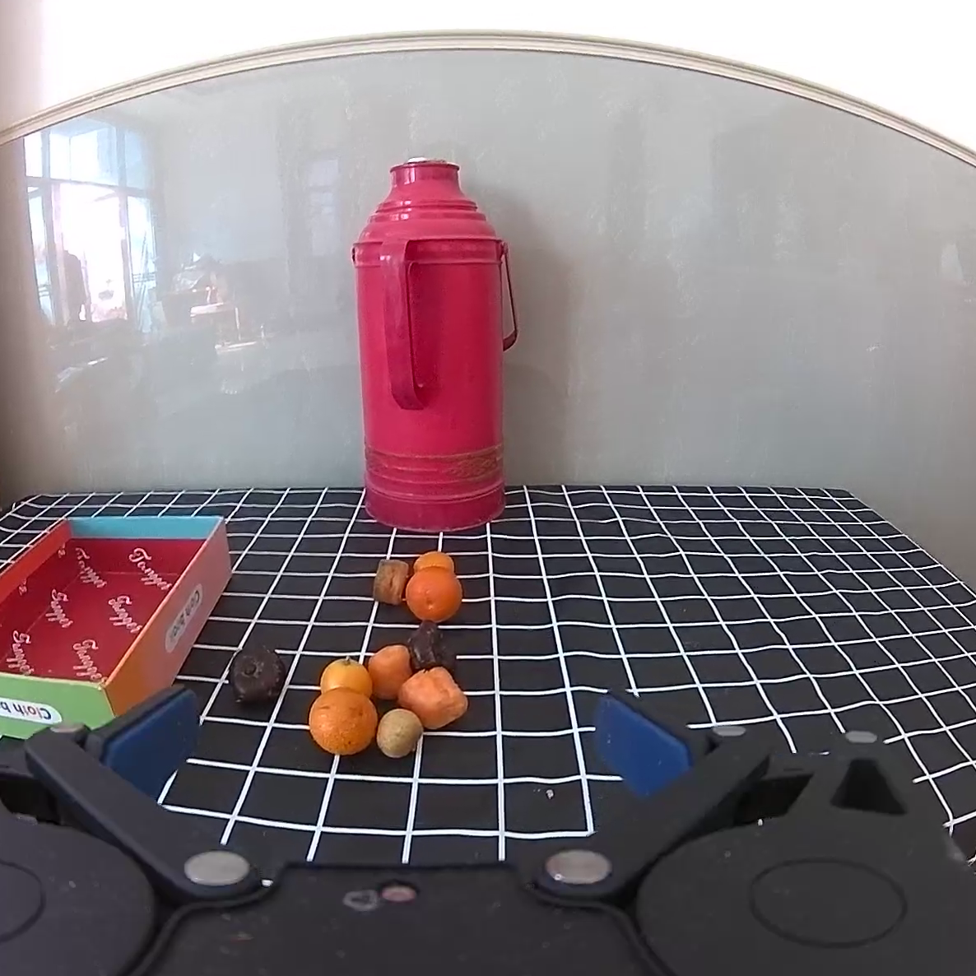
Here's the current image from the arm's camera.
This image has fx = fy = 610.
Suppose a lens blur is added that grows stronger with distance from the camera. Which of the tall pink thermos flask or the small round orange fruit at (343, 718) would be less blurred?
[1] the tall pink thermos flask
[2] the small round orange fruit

2

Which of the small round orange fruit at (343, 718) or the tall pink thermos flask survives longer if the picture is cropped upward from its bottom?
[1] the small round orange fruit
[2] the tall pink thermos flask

2

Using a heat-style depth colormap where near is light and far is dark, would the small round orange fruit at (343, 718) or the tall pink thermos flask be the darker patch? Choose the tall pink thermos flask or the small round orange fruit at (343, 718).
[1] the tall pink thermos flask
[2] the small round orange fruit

1

